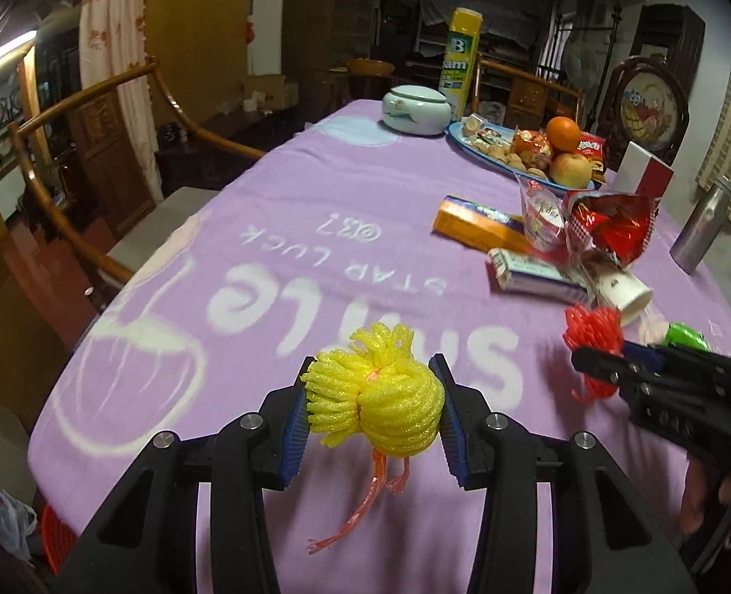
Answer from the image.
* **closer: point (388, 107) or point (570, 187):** point (570, 187)
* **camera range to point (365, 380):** 9 cm
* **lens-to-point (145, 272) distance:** 22 cm
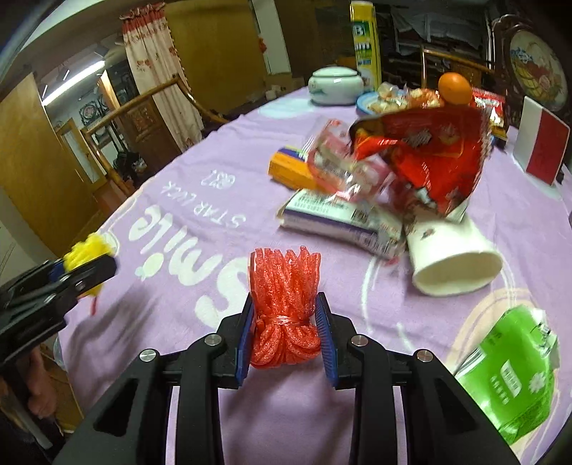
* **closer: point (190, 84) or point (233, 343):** point (233, 343)
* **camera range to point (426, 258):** 12 cm
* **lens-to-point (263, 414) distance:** 11 cm
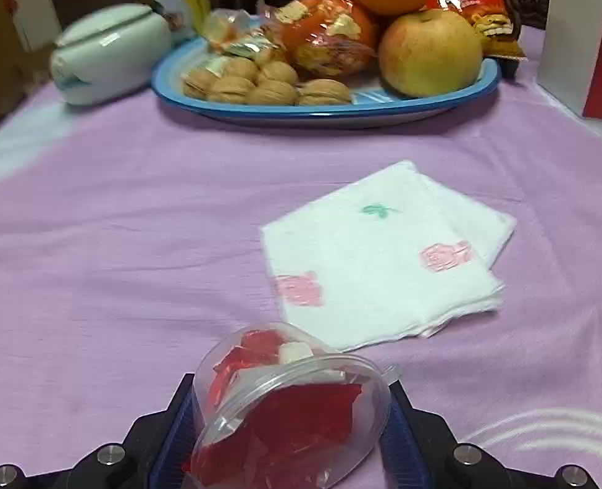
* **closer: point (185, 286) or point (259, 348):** point (259, 348)
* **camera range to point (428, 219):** 17 cm
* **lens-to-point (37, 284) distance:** 17 cm
